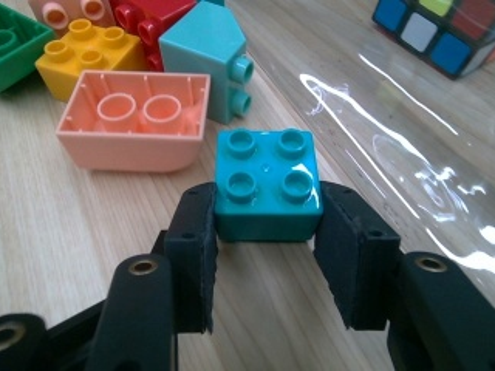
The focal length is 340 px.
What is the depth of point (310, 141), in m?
0.092
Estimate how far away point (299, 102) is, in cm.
15.0
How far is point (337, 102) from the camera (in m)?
0.150
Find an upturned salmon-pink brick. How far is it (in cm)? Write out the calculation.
Location: (132, 122)
Endpoints: (131, 170), (135, 71)
Size in pixels = sqrt((135 - 131)^2 + (170 - 71)^2) = 99 px
Real size: about 3.6 cm
Depth = focal length * real size / size in pixels = 340 * 3.6 / 99 = 12.4 cm
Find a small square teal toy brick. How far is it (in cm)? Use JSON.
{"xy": [268, 186], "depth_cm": 8.6}
